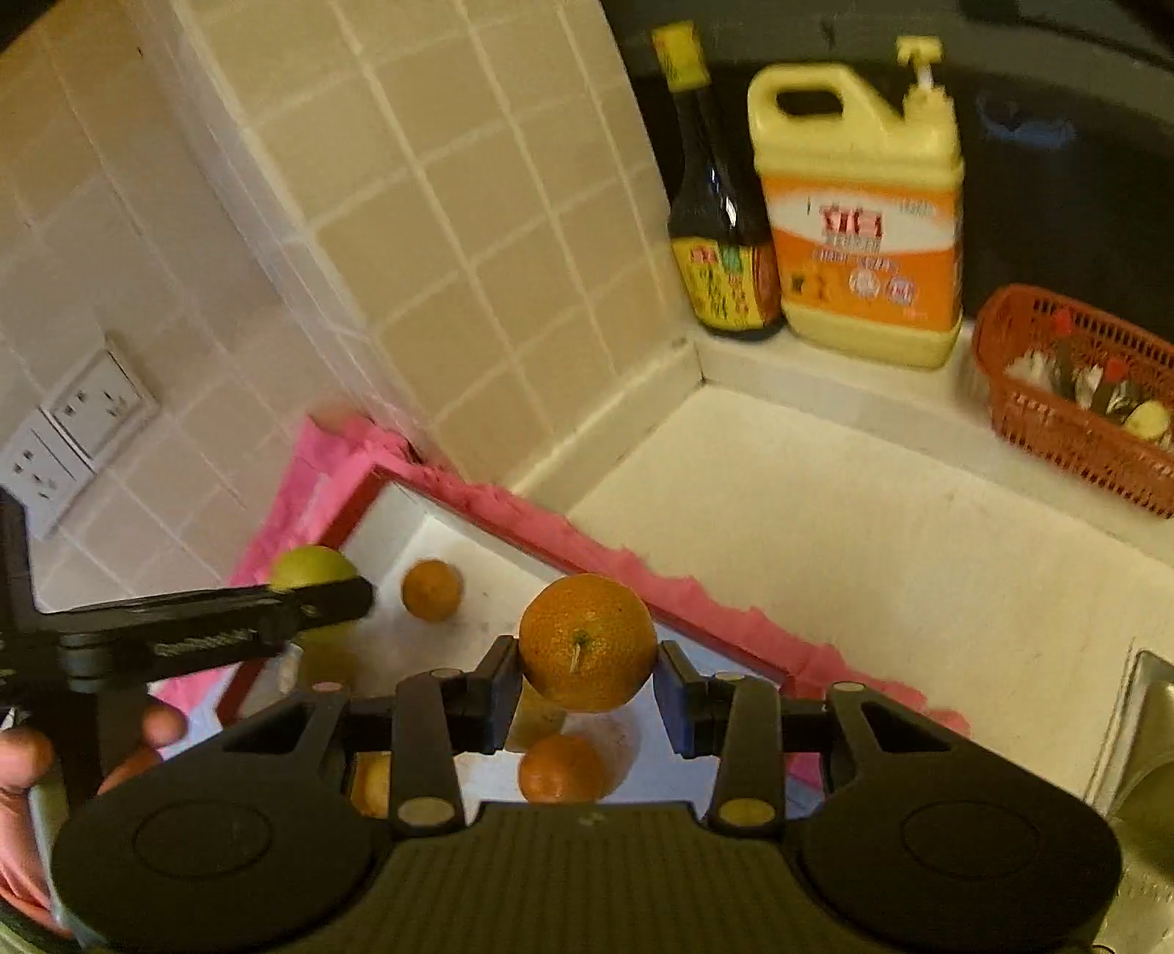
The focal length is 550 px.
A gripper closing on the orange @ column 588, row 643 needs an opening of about 3.3 centimeters.
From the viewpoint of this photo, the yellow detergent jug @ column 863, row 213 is 28.3 centimeters away.
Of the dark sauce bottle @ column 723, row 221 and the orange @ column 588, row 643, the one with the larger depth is the dark sauce bottle.
